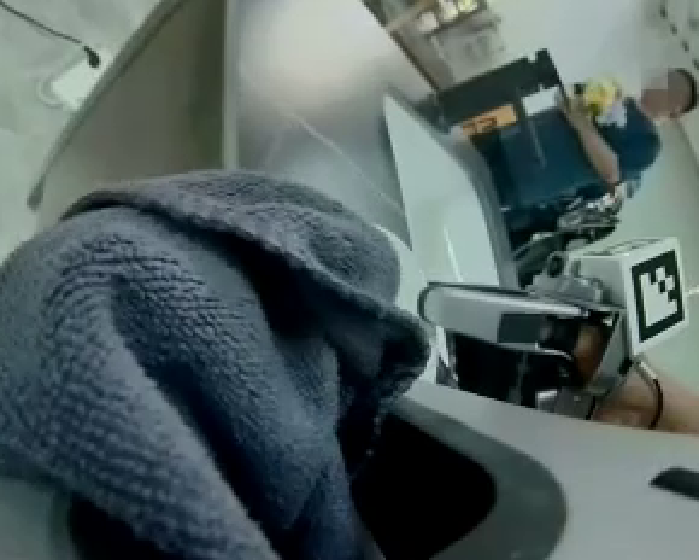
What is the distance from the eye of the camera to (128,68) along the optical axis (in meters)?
0.285

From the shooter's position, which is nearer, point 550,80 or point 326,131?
point 326,131

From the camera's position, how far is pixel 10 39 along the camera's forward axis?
0.525 meters

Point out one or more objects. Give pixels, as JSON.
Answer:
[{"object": "bunched grey-blue cloth", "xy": [198, 387]}]

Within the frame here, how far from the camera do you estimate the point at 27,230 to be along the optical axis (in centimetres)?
59.8

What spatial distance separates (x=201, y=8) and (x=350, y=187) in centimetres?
17.9

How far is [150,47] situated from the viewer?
0.839ft

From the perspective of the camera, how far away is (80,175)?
1.116 ft

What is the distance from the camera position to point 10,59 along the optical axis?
53.3 cm

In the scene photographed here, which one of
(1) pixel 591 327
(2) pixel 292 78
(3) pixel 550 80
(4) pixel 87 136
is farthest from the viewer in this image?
(3) pixel 550 80

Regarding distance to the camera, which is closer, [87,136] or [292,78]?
[292,78]

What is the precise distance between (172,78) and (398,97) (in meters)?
0.252

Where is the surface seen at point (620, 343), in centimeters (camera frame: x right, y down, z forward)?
(19.2, 5.3, 24.1)

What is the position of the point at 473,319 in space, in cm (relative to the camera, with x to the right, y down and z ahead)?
(8.3, 2.8, 24.8)

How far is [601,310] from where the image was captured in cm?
23.7

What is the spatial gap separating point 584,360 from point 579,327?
24 mm

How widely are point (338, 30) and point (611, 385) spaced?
35.9cm

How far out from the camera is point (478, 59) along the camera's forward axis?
146.56 inches
